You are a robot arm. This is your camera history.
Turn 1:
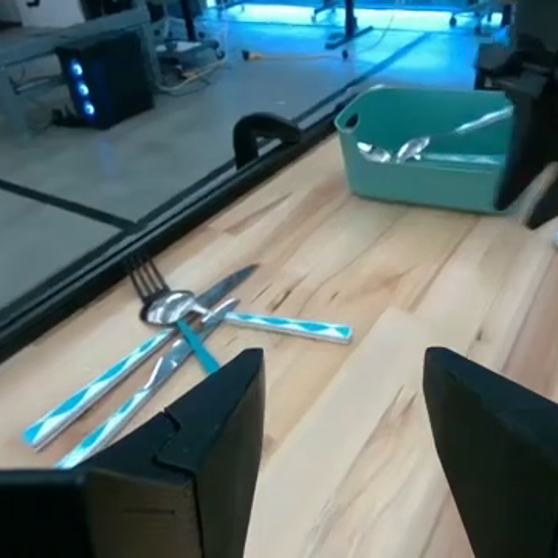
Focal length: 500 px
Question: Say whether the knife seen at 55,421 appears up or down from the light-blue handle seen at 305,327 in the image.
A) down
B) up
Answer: A

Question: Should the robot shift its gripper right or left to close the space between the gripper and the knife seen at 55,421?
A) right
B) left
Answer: B

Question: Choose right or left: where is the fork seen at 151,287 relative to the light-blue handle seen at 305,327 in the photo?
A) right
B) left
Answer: B

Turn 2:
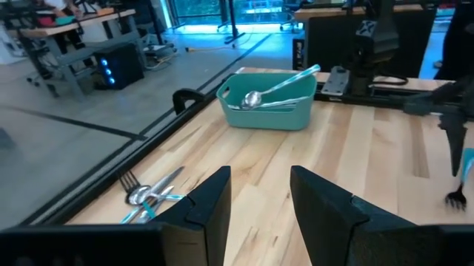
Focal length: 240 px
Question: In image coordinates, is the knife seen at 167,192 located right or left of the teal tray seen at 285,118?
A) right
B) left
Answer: B

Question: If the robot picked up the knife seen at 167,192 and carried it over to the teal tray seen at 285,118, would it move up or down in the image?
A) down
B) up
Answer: B

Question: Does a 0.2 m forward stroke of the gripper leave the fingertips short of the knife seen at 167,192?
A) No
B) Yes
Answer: B

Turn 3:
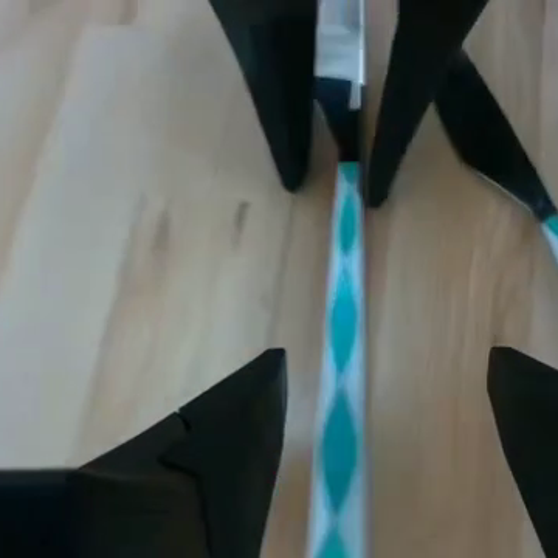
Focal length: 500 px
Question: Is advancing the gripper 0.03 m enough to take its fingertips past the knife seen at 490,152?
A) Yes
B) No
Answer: B

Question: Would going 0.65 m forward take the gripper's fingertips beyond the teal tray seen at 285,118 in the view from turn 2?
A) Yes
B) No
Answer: A

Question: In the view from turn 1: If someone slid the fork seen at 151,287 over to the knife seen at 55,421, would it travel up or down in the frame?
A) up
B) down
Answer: B

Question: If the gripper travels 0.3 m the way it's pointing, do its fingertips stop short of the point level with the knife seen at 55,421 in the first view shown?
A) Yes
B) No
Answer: B

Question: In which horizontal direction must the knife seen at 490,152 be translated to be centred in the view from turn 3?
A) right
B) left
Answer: B

